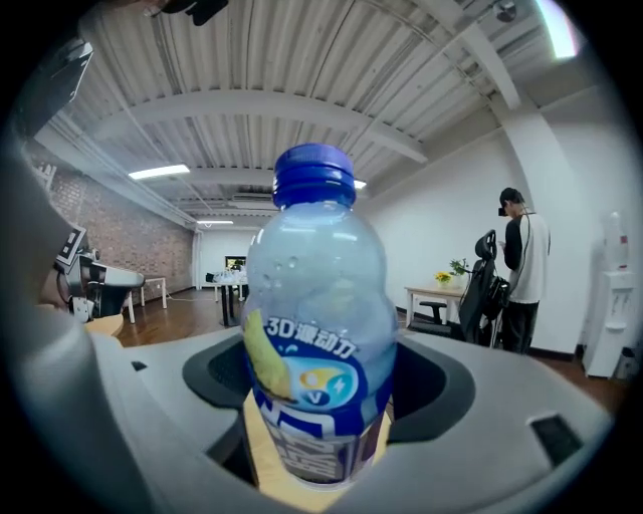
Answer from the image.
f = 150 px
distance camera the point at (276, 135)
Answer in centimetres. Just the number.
179.6
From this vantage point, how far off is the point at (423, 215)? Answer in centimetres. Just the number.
211.1
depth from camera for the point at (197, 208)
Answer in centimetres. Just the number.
344.0
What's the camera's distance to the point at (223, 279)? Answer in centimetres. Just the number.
195.4
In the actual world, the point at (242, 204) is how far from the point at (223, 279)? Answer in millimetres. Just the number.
2169
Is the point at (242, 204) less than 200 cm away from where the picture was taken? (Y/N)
N
